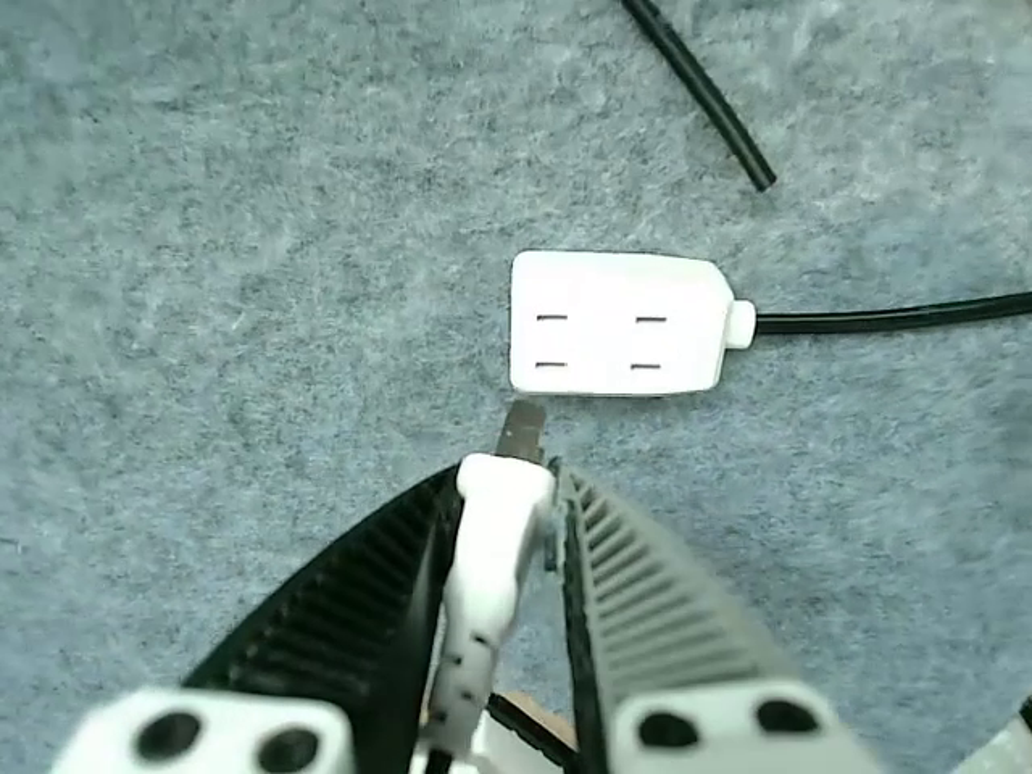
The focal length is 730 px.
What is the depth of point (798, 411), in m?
0.197
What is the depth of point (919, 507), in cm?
21.1
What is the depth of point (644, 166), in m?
0.167
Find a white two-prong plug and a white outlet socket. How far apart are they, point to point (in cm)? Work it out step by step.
White two-prong plug: at (494, 540), depth ≈ 11.7 cm
White outlet socket: at (621, 323), depth ≈ 16.4 cm
Difference in the image plane ≈ 4.8 cm
Depth difference = 16.4 − 11.7 = 4.7 cm
Straight-line distance = √(difference in the image plane² + depth difference²) = √(4.8² + 4.7²) = 6.7 cm
